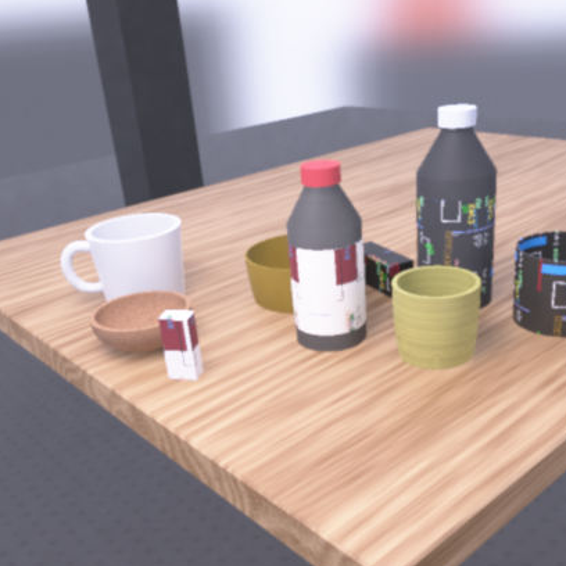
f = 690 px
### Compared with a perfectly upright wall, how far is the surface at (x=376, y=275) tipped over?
0 degrees

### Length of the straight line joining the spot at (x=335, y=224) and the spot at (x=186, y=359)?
14.9 cm

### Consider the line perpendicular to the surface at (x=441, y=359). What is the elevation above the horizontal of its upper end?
8 degrees

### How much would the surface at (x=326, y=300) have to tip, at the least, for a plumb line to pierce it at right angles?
90 degrees

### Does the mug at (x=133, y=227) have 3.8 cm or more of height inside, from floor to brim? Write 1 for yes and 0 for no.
1

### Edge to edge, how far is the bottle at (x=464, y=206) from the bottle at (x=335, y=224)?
6.5 cm

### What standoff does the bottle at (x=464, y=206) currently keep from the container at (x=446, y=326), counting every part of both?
4.1 cm

